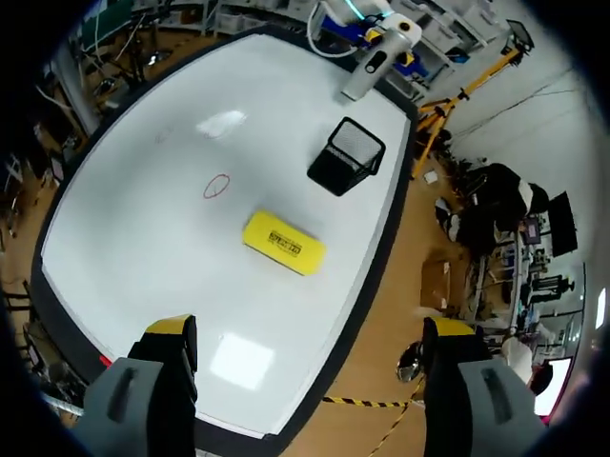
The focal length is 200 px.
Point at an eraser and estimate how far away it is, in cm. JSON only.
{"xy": [283, 243], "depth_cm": 26.3}
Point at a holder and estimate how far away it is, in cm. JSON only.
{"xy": [345, 155], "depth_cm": 24.0}
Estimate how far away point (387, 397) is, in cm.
111.0
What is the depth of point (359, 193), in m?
0.36
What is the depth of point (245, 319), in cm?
24.8
